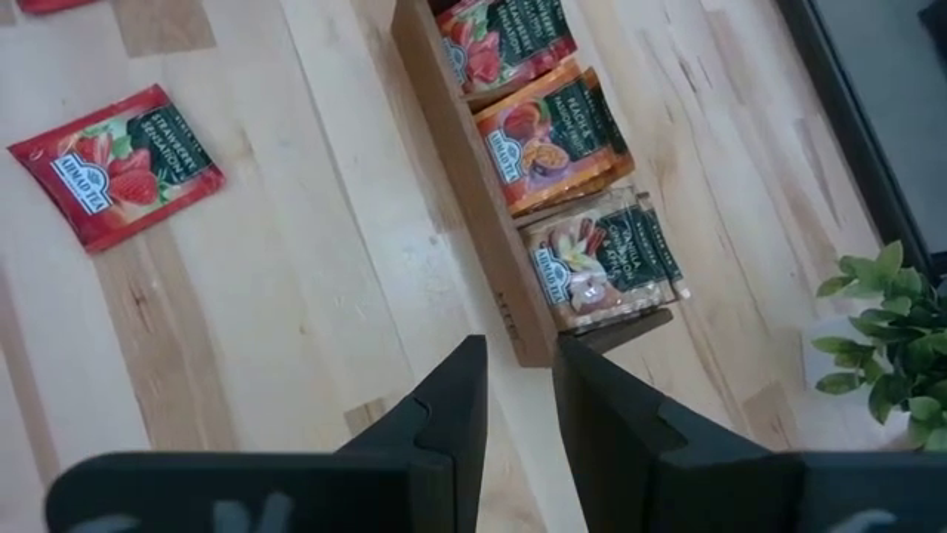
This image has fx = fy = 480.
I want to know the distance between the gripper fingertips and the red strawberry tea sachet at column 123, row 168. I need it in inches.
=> 9.8
